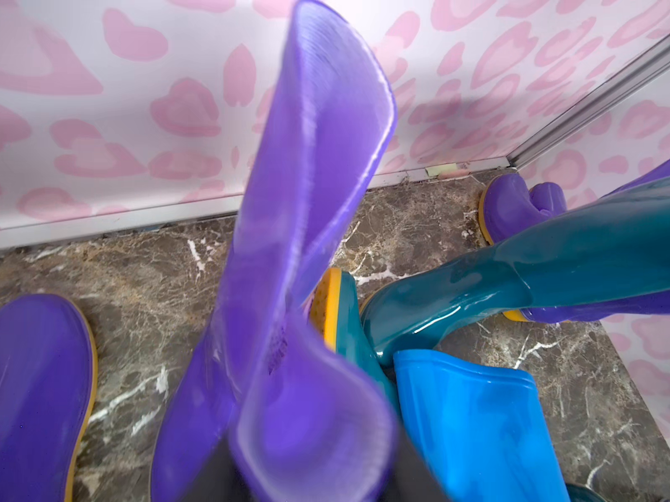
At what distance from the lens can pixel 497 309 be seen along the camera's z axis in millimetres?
317

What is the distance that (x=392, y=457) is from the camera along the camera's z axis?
68 millimetres

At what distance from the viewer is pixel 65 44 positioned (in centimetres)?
16.5

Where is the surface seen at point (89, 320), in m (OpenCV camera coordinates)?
(-0.248, 0.065, 0.263)

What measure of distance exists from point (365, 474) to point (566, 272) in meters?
0.259

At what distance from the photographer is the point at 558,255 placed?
0.824 ft

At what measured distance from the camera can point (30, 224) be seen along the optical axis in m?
0.279

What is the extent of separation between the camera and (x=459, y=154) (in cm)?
54.2

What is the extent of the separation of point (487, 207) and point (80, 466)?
0.607 meters

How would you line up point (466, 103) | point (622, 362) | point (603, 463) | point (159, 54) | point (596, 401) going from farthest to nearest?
point (622, 362) > point (596, 401) > point (603, 463) > point (466, 103) > point (159, 54)

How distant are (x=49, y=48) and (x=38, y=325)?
19.7cm

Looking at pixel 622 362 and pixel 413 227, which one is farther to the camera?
pixel 622 362

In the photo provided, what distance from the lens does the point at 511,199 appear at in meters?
0.490

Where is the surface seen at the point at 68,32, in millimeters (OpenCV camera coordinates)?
(-166, -128, 161)

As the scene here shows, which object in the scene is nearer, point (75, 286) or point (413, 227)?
point (75, 286)

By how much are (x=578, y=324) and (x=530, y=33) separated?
0.442 meters

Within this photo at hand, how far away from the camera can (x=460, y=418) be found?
0.273 metres

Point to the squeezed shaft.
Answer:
[302,195]
